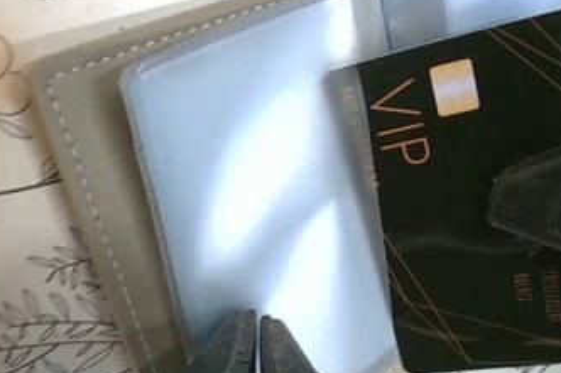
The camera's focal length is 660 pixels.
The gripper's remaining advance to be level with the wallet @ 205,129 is 0.9 inches.
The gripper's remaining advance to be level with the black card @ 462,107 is 1.3 inches.
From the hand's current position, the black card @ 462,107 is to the right.
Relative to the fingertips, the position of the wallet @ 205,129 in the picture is higher.
